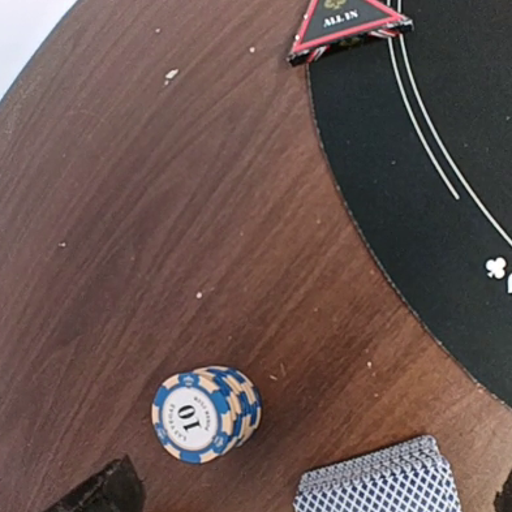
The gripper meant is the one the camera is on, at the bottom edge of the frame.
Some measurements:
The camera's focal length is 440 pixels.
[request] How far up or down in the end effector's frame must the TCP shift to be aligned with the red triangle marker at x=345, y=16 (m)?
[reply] Up 0.122 metres
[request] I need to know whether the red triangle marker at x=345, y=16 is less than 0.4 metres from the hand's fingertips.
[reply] Yes
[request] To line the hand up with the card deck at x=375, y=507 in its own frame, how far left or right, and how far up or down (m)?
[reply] Right 0.023 metres, down 0.067 metres
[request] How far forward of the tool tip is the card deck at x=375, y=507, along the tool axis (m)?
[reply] 0.041 metres
